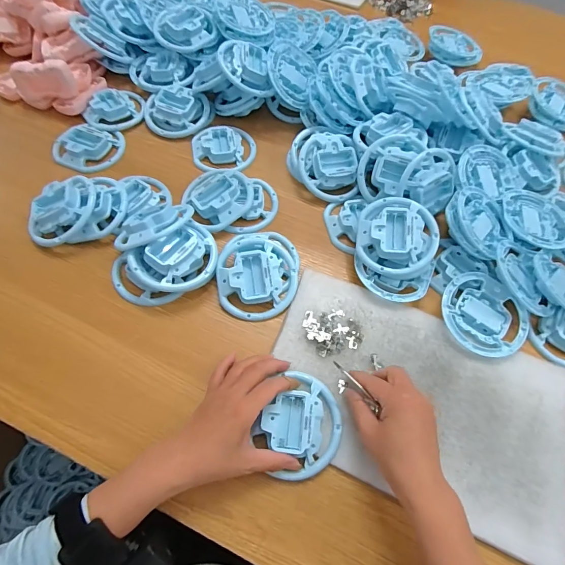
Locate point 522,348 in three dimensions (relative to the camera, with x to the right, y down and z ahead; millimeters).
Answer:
(294, 81, 441)

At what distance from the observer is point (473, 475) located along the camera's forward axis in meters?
0.367

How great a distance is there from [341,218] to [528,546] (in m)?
0.407

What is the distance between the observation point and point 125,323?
43.3cm

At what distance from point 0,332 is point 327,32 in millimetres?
675

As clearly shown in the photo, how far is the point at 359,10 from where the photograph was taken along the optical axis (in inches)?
31.12

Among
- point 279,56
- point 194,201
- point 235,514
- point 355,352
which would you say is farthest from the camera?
point 279,56

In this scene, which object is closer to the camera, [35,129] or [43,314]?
[43,314]

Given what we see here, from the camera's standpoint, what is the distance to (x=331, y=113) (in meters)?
0.551

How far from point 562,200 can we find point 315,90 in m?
0.411

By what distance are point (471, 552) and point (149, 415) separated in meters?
0.316

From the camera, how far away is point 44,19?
22.78 inches

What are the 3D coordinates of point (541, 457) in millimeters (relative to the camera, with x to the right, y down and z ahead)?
(273, 185, 379)

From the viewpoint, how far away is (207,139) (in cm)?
56.1

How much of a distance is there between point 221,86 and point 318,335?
43.5 centimetres

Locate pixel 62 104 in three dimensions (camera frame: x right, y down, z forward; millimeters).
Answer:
(-352, -284, 574)

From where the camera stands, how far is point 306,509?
351 millimetres

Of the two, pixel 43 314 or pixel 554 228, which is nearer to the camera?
pixel 43 314

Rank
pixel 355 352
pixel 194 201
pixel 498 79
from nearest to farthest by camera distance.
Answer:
pixel 355 352 < pixel 194 201 < pixel 498 79

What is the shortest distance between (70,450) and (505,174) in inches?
25.98

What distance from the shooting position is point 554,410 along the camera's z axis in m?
0.404

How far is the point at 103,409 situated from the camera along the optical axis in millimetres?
384

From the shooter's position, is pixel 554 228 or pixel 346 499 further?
pixel 554 228
